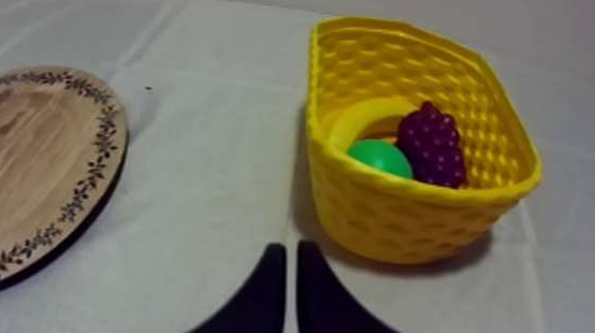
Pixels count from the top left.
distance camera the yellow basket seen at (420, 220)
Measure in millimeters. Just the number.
263
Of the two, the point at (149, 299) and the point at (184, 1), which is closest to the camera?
point at (149, 299)
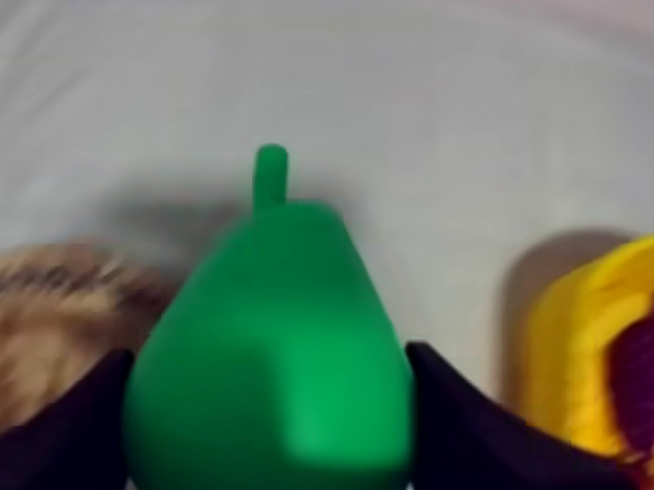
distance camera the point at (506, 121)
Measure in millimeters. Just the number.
408
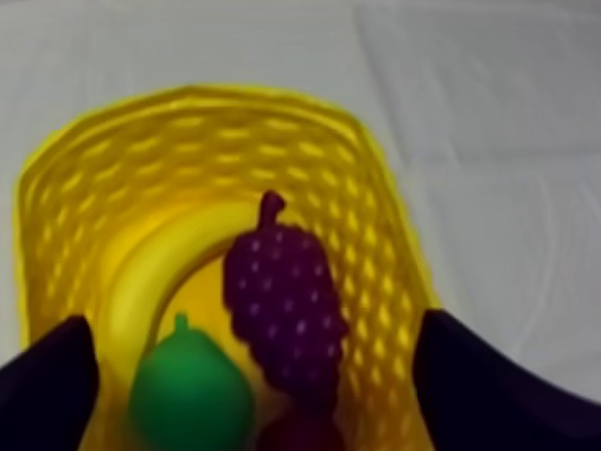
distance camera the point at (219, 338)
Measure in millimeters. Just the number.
314
